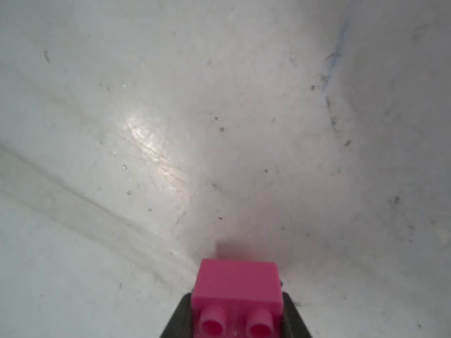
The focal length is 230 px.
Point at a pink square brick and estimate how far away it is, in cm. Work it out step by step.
Position in the image: (237, 302)
Edges: (193, 315), (280, 321)
Apparent span = √((280 - 193)² + (321 - 315)²) = 87 px
Actual span ≈ 3.0 cm
Distance = focal length × actual span / apparent span = 230 × 3.0 / 87 = 7.9 cm
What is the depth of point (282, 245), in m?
0.102
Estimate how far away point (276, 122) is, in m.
0.087
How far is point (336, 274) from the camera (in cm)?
10.5
